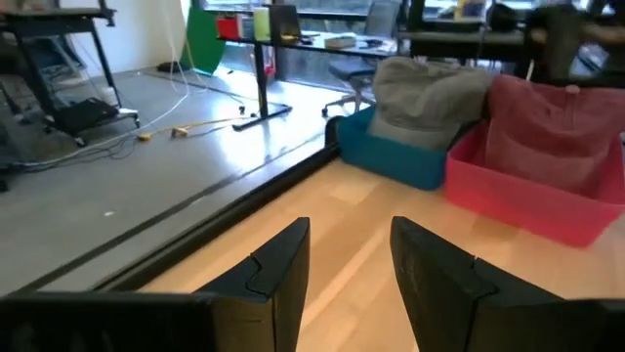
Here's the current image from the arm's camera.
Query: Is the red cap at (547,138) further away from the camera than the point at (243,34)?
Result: No
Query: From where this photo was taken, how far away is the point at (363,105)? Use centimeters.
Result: Estimated at 313.9 cm.
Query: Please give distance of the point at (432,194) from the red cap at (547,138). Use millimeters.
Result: Straight line: 164 mm.
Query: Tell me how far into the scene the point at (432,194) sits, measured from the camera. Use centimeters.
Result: I'd say 46.1 cm.
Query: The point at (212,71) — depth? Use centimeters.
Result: It's 444.0 cm away.
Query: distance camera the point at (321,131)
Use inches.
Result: The camera is 114.2 in from the point at (321,131).
